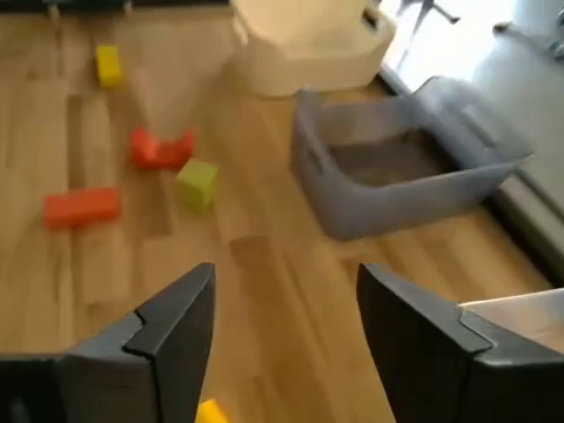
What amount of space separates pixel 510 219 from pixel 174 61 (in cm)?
45.1

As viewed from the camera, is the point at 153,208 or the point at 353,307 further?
the point at 153,208

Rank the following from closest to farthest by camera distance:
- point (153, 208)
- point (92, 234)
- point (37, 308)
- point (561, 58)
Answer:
point (37, 308) → point (92, 234) → point (153, 208) → point (561, 58)

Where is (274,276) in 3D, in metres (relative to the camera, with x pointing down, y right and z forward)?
(0.056, -0.007, 0.330)

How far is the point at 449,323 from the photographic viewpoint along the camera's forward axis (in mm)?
71

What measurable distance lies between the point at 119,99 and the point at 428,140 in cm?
37.7

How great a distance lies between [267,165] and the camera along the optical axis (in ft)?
1.364

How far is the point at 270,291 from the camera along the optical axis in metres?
0.321

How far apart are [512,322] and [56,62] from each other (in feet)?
1.853

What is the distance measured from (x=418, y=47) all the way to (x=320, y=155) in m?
2.772

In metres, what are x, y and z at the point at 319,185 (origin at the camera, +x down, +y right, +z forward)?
(-0.024, 0.033, 0.353)

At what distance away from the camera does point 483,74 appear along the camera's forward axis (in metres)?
2.557

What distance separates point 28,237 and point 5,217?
0.110ft

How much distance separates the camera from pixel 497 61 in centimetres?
269.9

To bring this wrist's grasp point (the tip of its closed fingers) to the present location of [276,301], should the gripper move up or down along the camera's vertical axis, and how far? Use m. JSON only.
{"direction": "down", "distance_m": 0.056}

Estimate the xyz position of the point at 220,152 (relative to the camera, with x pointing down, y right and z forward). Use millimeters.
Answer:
(-65, -68, 417)

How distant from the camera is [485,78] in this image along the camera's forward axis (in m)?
2.524

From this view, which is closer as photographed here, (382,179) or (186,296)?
(186,296)

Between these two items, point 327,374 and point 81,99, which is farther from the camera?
point 81,99

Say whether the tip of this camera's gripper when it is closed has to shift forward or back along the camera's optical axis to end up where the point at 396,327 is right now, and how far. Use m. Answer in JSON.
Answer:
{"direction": "back", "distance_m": 0.026}

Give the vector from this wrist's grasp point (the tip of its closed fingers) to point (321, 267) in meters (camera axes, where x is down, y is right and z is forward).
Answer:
(0.031, 0.032, 0.235)

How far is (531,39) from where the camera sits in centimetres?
299.2

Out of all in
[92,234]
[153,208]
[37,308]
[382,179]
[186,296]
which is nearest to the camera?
[186,296]

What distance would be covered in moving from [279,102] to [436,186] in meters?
0.241

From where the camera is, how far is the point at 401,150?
46.5cm

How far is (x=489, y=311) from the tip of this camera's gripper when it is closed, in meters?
0.201

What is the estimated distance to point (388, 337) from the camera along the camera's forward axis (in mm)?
88
